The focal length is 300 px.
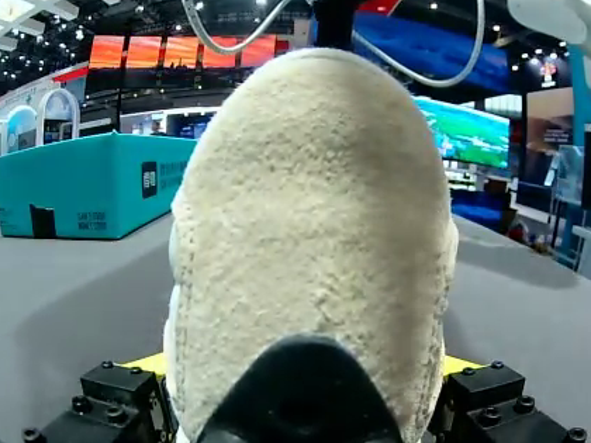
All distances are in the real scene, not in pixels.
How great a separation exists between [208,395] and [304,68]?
8.1 cm

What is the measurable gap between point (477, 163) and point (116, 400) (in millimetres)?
2927

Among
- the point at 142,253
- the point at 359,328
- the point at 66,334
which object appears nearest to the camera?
the point at 359,328

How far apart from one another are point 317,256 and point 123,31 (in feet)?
20.889

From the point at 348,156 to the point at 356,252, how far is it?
0.070 feet

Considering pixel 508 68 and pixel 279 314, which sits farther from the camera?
pixel 508 68

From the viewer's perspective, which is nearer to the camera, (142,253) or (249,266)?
(249,266)

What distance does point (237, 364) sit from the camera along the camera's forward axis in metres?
0.057

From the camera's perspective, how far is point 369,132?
0.065 m

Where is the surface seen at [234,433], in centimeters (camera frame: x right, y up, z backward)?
(-1.4, -4.5, -5.1)

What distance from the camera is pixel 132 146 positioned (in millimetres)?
369

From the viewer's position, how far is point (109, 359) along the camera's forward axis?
0.424 ft

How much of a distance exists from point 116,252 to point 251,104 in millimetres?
312

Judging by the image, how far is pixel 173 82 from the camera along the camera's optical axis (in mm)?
4693

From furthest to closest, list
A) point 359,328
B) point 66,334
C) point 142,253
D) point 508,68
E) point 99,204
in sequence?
point 508,68 > point 99,204 > point 142,253 > point 66,334 > point 359,328

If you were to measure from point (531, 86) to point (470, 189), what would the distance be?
2699 mm

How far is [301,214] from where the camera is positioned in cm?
6.3

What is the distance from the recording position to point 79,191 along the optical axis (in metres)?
0.327

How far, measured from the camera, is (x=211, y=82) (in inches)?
189.06

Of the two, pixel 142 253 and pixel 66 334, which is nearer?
pixel 66 334

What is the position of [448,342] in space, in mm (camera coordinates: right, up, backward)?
(94, -74, -156)

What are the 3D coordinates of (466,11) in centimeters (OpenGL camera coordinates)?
(269.3, 356.1, -339.0)

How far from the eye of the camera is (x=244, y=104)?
0.067m
